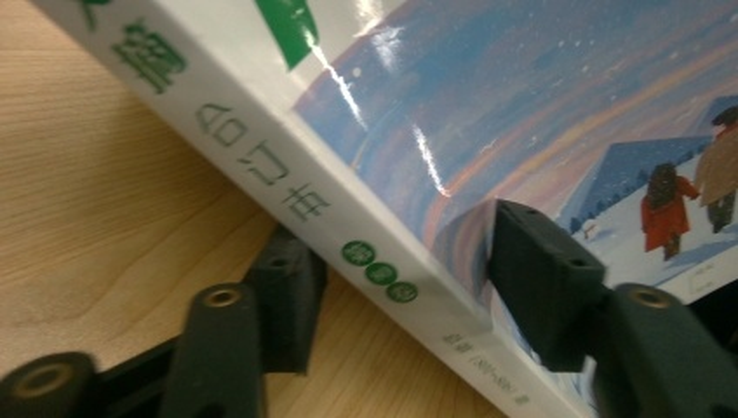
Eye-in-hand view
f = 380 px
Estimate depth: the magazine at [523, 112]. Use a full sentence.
In this image, the depth of the magazine at [523, 112] is roughly 11.5 cm.
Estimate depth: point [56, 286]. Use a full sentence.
In this image, the depth of point [56, 286] is roughly 10.1 cm.
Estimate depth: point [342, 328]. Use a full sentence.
In this image, the depth of point [342, 328] is roughly 14.0 cm.
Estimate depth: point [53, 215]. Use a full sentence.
In this image, the depth of point [53, 215] is roughly 11.0 cm.
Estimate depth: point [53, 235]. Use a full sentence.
In this image, the depth of point [53, 235] is roughly 10.7 cm.
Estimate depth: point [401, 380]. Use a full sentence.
In this image, the depth of point [401, 380] is roughly 14.1 cm.
